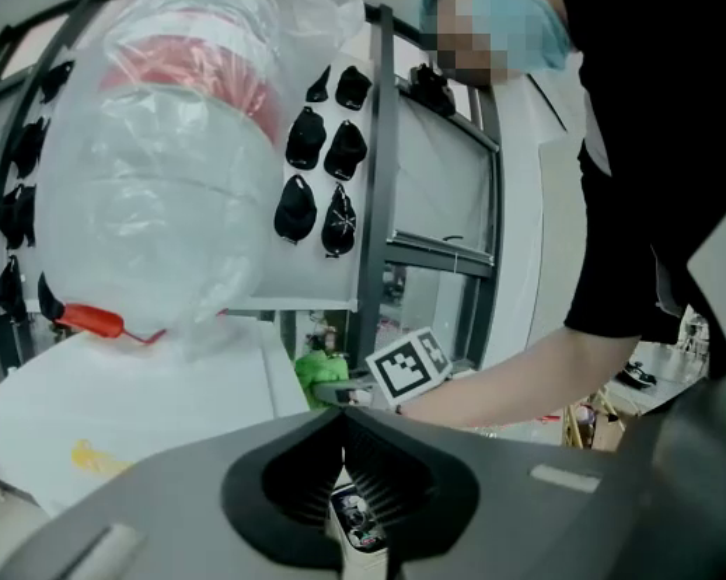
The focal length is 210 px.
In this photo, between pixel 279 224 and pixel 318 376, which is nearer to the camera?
pixel 318 376

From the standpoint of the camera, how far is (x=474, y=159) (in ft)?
3.555

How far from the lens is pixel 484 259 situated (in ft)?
3.776

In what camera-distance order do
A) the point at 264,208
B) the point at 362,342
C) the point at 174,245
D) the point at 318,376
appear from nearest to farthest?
the point at 174,245 < the point at 264,208 < the point at 318,376 < the point at 362,342

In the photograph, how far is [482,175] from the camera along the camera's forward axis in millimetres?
1136

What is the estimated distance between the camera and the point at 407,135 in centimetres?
84.3

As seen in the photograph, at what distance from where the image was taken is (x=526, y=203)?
1.045 meters

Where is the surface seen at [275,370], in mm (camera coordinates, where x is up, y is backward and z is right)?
(-77, -182, -83)

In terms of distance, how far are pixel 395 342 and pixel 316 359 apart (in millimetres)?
156

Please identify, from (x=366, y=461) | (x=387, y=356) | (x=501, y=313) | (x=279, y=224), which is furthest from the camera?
(x=501, y=313)

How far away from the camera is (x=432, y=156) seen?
3.027 ft

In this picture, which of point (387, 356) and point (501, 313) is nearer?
point (387, 356)

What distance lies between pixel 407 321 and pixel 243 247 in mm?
986

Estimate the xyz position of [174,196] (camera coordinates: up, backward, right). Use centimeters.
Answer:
(6.1, -9.7, -11.7)

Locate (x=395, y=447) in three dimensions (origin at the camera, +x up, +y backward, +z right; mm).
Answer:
(-55, -63, 13)

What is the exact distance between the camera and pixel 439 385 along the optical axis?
0.756ft

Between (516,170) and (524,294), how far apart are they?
30.13 inches

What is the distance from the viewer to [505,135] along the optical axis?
111.0 cm

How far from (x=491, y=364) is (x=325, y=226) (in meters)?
1.239

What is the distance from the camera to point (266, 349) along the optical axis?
0.219 meters

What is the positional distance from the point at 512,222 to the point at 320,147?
1151 millimetres

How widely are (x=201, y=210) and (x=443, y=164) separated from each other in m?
1.151

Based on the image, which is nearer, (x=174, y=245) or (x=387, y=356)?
(x=174, y=245)
